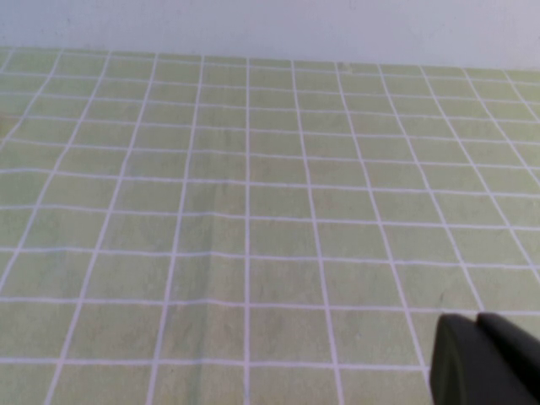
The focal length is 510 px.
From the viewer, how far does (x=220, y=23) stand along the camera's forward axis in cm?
52.8

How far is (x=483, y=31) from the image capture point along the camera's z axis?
1.820ft

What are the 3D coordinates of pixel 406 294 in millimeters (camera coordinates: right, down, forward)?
(85, 50, 316)

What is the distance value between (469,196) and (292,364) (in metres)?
0.213

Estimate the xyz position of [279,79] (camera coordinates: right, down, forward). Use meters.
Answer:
(0.013, -0.136, 0.520)

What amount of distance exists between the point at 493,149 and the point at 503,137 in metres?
0.028

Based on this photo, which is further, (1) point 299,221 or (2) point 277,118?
(2) point 277,118

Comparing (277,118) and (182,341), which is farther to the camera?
(277,118)

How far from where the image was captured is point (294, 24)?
0.534 metres

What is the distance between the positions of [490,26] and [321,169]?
0.291 m

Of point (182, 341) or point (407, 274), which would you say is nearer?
point (182, 341)

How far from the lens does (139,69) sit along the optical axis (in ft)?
1.677

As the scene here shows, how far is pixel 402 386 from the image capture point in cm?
26.7

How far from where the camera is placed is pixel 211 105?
472 millimetres

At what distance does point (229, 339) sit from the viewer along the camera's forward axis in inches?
11.04

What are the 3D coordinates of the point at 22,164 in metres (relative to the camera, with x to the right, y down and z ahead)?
(-0.182, -0.037, 0.384)

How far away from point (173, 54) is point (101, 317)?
0.343 metres

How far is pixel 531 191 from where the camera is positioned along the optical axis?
0.411m

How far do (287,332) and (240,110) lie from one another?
0.809ft

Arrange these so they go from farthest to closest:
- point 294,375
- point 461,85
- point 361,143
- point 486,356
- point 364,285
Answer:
point 461,85 → point 361,143 → point 364,285 → point 294,375 → point 486,356

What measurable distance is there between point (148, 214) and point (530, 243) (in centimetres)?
26.7

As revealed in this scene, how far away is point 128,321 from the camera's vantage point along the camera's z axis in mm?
284

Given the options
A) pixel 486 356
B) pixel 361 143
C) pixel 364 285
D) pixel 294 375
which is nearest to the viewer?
pixel 486 356
